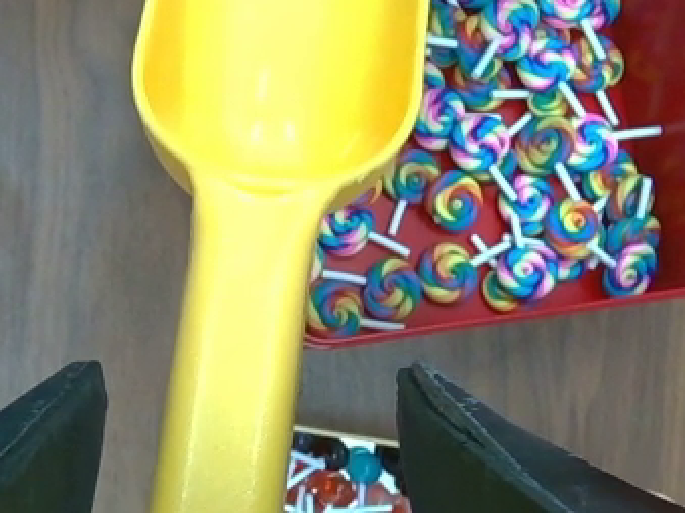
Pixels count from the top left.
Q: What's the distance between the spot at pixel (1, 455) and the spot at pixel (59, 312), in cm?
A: roughly 23.9 cm
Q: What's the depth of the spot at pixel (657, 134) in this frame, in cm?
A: roughly 35.8 cm
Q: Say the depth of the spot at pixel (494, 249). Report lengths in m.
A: roughly 0.351 m
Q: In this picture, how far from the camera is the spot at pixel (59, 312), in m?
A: roughly 0.319 m
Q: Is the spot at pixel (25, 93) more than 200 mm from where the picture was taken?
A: yes
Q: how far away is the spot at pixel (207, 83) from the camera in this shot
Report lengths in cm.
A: roughly 16.5 cm
